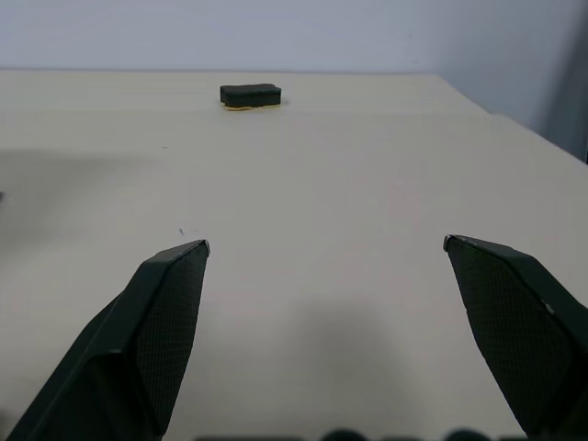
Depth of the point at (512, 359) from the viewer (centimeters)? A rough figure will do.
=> Around 7 cm
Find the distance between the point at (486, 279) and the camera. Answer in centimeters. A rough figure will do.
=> Around 8 cm
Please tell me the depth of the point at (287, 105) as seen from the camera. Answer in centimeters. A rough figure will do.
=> Around 47 cm
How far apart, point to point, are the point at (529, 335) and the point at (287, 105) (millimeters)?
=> Around 438 mm
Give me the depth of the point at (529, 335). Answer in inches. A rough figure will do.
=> Around 3 in
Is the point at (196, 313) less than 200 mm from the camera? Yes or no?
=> Yes
